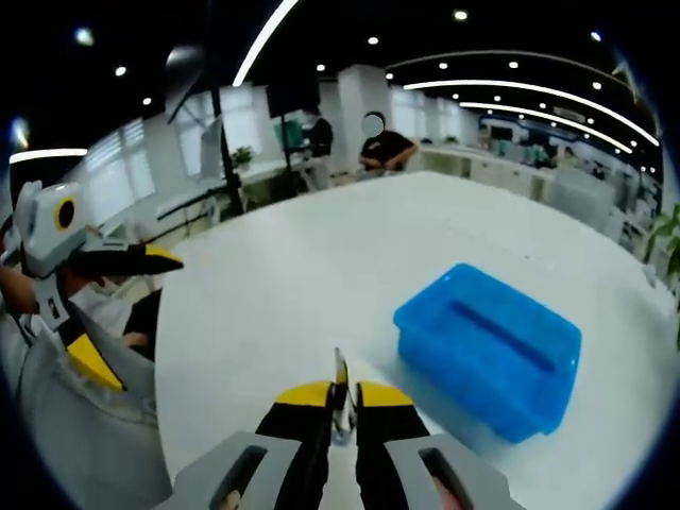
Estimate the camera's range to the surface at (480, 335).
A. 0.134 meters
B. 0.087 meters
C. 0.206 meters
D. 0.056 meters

C

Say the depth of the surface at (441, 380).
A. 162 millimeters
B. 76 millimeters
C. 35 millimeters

A

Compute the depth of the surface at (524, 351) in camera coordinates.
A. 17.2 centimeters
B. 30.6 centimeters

A

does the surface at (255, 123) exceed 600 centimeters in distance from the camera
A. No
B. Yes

A

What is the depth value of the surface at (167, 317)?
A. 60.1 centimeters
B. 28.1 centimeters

B

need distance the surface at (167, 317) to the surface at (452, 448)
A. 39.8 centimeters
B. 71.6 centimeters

A

